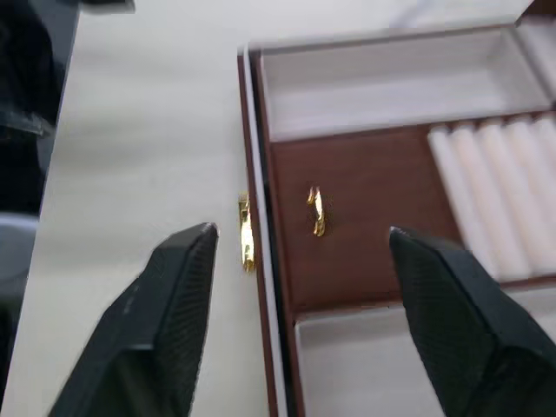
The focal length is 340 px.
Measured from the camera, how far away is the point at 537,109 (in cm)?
17.3

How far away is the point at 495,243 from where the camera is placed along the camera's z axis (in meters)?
0.146

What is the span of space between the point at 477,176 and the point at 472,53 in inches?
4.25

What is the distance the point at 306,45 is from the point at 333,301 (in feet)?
0.501

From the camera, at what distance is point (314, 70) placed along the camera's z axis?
0.217 meters

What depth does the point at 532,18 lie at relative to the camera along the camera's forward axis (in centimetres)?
19.7

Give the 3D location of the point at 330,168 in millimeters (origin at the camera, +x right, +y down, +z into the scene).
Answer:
(25, -19, 159)

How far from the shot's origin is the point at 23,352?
0.184 meters

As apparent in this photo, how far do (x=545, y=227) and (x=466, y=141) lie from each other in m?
0.052

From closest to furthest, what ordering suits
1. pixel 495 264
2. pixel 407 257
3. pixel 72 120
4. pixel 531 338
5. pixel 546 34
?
pixel 531 338, pixel 407 257, pixel 495 264, pixel 546 34, pixel 72 120

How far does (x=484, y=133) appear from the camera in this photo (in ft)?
0.553

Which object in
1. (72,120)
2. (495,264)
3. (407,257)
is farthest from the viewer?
(72,120)

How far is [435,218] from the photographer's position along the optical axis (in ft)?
0.485

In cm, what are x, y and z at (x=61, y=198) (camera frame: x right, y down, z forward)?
(-14.1, -0.6, 22.0)

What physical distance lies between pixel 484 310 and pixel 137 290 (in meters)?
0.064

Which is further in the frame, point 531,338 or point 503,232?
point 503,232

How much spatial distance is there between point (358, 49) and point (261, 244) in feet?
0.462

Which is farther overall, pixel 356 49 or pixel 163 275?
pixel 356 49

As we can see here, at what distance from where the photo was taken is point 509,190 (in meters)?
0.156

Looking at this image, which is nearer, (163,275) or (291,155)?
(163,275)

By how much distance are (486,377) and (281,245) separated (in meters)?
0.094

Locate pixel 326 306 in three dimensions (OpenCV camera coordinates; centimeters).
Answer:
(2.0, 3.9, 13.5)

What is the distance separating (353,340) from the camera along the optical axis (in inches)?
5.72
